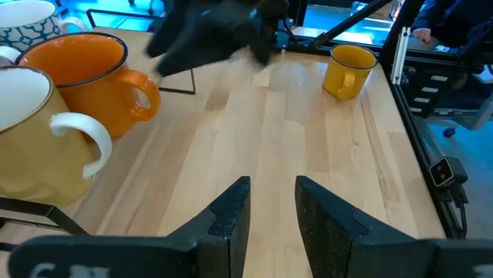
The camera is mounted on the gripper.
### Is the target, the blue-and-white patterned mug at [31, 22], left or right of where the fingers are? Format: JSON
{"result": "left"}

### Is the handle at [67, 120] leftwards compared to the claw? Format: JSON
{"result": true}

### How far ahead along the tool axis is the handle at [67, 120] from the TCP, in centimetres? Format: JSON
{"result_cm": 10.2}

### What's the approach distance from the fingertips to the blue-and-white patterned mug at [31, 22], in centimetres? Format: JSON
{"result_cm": 23.7}

